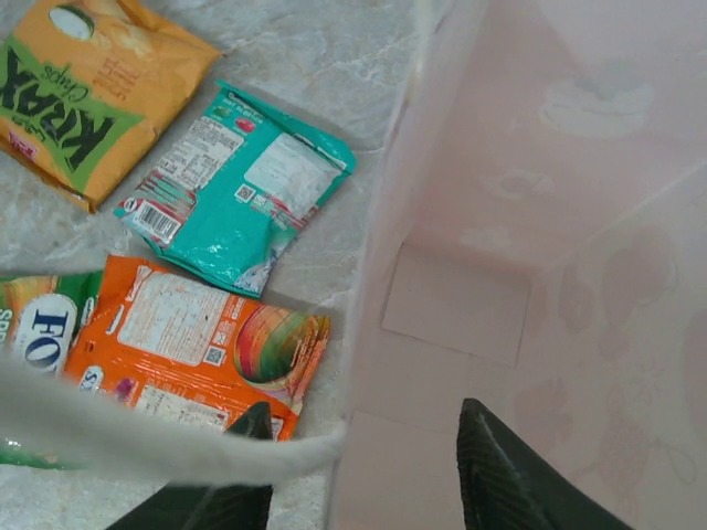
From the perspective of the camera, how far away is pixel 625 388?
0.682 ft

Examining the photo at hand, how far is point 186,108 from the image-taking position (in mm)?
379

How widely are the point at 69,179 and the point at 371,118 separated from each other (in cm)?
25.5

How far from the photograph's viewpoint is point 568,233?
272 mm

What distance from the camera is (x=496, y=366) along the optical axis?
0.33 meters

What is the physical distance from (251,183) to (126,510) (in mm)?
242

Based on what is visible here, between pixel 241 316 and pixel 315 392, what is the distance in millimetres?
78

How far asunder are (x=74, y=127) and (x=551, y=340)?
400mm

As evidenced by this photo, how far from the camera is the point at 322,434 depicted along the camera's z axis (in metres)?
0.31

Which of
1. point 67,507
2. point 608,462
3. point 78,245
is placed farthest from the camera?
point 78,245

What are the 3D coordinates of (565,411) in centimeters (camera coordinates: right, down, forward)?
(12.3, 8.6, 25.4)

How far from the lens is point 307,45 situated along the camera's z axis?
412 mm

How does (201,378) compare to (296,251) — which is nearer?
(201,378)

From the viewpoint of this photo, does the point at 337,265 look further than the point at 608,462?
Yes

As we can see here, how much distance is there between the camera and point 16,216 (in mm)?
342

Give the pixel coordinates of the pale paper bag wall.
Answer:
(552,221)

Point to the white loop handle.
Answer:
(133, 442)

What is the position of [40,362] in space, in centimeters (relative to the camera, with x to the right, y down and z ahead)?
(-21.5, 6.6, 29.0)

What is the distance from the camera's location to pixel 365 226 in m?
0.36
